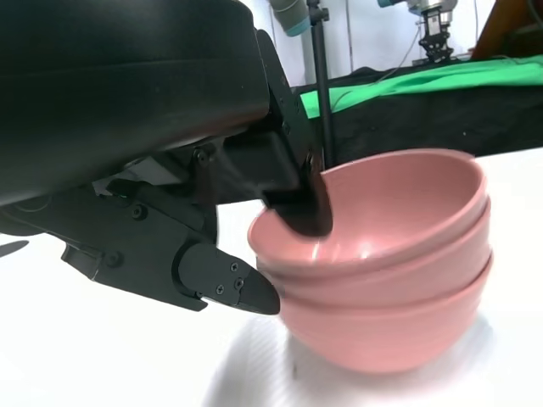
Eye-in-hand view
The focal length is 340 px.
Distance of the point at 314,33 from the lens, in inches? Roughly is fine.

26 inches.

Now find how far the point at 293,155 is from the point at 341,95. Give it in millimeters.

697 millimeters.

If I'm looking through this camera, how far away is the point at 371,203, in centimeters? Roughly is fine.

22 centimeters.

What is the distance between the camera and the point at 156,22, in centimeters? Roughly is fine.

6 centimeters.

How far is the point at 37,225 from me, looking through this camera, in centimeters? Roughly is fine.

7 centimeters.

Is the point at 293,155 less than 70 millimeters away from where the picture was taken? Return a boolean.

False

